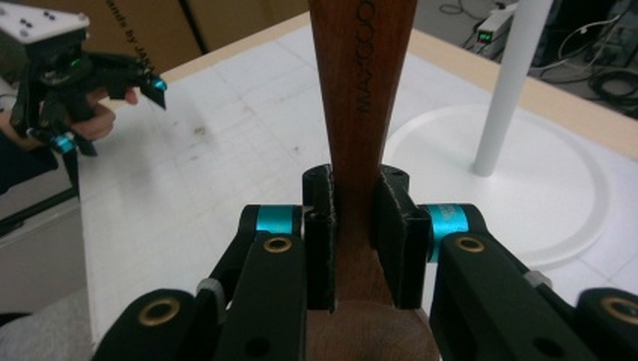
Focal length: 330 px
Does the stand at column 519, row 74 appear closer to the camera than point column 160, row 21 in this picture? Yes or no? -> yes
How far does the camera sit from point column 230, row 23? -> 178.6 centimeters
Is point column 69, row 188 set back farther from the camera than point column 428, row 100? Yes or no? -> yes
